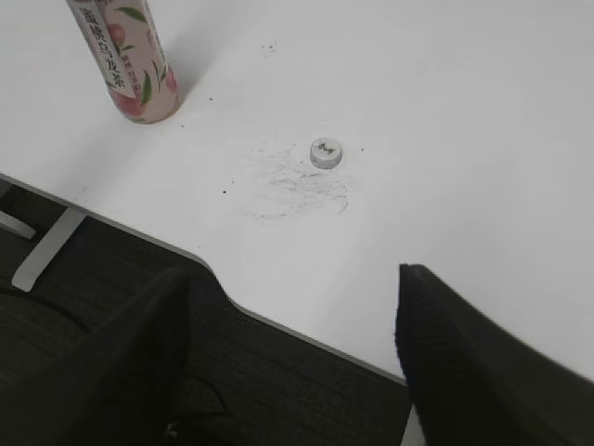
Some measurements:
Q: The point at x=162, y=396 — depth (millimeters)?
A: 99 millimeters
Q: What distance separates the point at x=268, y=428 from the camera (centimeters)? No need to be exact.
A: 110 centimeters
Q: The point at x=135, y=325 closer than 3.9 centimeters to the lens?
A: no
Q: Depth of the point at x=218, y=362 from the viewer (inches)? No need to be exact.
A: 47 inches
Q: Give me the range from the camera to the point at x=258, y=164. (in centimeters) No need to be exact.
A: 43 centimeters
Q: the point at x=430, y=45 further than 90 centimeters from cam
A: no
